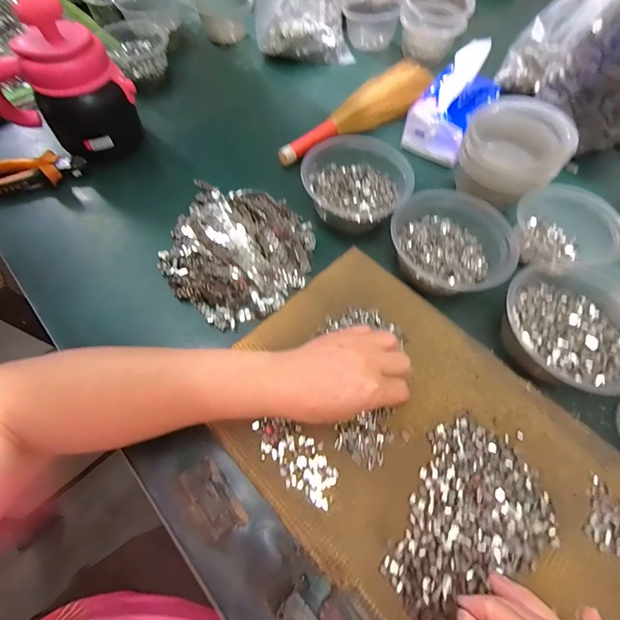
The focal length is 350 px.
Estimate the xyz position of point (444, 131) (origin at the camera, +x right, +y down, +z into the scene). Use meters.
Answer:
(0.190, -0.253, 0.493)

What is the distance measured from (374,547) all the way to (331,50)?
0.746 m

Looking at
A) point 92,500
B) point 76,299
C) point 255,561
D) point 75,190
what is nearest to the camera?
point 255,561

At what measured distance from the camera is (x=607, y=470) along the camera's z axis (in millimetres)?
335

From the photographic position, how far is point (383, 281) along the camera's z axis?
0.422 metres

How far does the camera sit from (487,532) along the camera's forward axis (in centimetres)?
29.8

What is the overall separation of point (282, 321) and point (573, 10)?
24.89 inches

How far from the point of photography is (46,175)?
431 mm

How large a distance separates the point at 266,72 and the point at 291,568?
2.449 ft

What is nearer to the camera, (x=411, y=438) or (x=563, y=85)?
(x=411, y=438)

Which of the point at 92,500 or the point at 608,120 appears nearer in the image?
the point at 608,120

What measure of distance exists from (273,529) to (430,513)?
135mm

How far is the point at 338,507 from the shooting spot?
30.5 cm

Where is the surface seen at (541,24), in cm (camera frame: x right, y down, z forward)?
(35.6, -44.0, 53.9)

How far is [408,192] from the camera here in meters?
0.417

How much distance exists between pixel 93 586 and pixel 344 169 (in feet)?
1.895

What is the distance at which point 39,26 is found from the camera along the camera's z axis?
0.356m

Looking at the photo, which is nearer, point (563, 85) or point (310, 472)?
point (310, 472)

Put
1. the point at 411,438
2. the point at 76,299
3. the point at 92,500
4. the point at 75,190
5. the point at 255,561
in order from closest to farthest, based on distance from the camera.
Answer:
the point at 255,561 → the point at 411,438 → the point at 76,299 → the point at 75,190 → the point at 92,500

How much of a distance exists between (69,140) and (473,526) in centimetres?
63.6

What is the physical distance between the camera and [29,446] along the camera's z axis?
23.7cm

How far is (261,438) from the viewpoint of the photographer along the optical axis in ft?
1.067

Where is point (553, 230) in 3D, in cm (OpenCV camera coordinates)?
(30.8, -10.1, 45.3)
